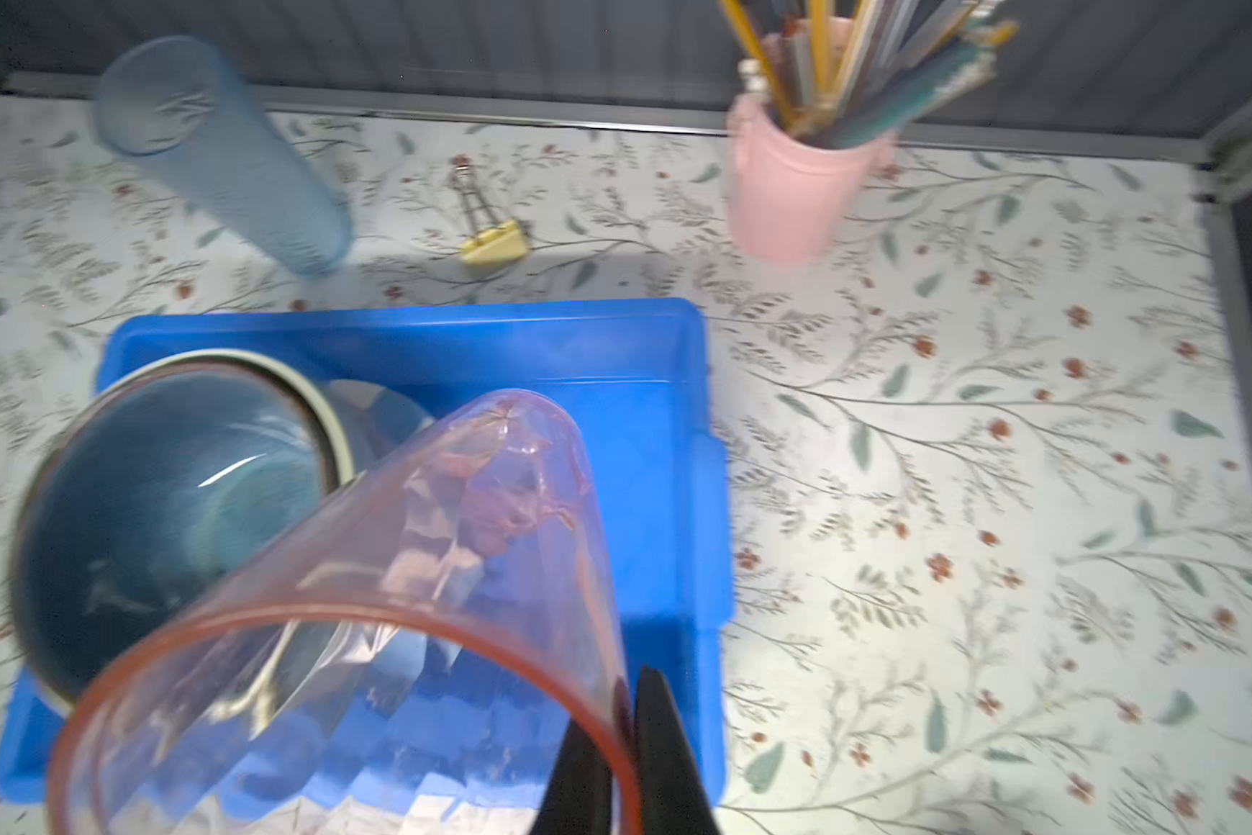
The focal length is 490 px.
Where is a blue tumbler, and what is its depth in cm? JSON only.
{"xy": [179, 115], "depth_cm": 32.6}
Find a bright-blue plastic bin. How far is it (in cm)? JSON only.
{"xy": [606, 355], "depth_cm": 32.5}
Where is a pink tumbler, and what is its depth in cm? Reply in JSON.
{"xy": [798, 184], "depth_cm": 30.9}
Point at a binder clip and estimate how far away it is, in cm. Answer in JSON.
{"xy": [496, 247], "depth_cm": 38.7}
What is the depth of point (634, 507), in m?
0.345
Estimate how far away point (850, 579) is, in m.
0.329
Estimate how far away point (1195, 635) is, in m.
0.308
